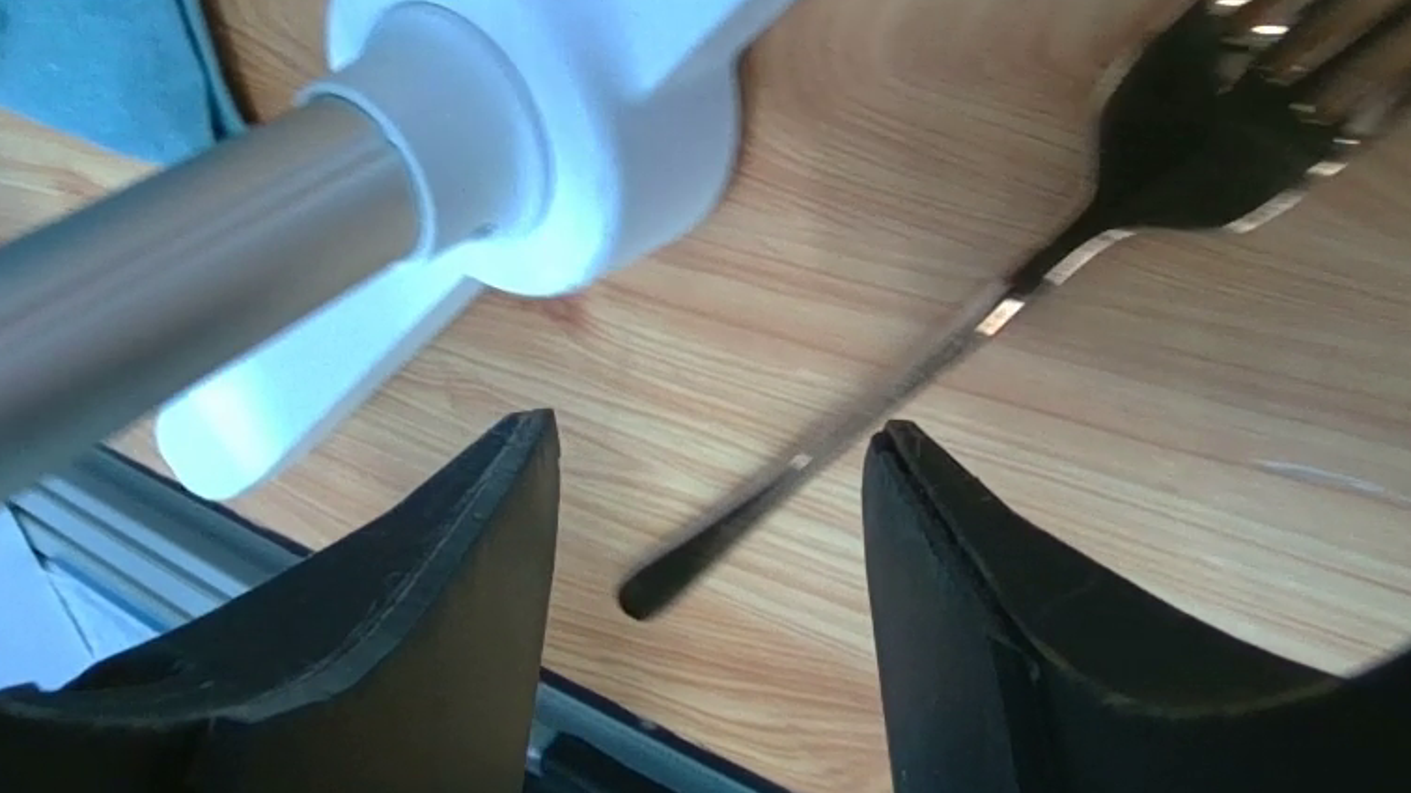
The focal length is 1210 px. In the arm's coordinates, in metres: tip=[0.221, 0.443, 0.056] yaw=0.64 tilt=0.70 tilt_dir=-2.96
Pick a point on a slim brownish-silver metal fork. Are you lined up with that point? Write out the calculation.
Slim brownish-silver metal fork: pixel (1210, 142)
Going straight down, the gripper lands at: (874, 306)
Offset right in the picture ≈ 0.041 m
Offset up in the picture ≈ 0.040 m
Picture right, in the arm's axes = (cos(yaw), sin(yaw)) = (cos(0.64), sin(0.64)) = (0.802, 0.597)
Picture up, in the arm's axes = (-sin(yaw), cos(yaw)) = (-0.597, 0.802)
Move = offset right × picture right + offset up × picture up = 0.041 × (0.802, 0.597) + 0.040 × (-0.597, 0.802) = (0.009, 0.057) m
Target = tip + move = (0.221, 0.443) + (0.009, 0.057) = (0.230, 0.500) m
Length of the move = √(0.009² + 0.057²) = 0.058 m
Lined up (within 0.02 m)? 0.058 ≥ 0.02, so no
